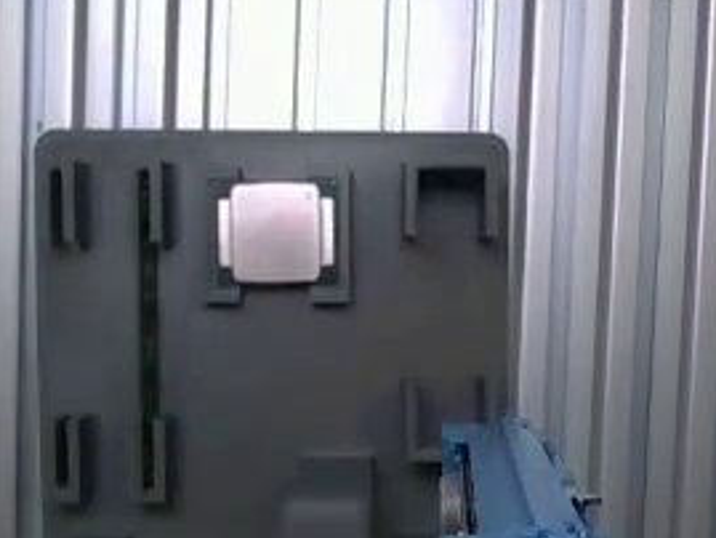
(1) how far between the grey fixture tray @ x=270, y=462 and the small square silver chip @ x=278, y=235
(in inches) Answer in JSON.
Solution: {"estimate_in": 4.0}
(2) For this image, determine the depth of the small square silver chip @ x=278, y=235. (in inches) Answer in JSON.
Solution: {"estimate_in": 17.8}
(3) I want to know how far point x=520, y=99 is from the camera. (in inches) Answer in JSON.
Solution: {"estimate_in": 18.6}
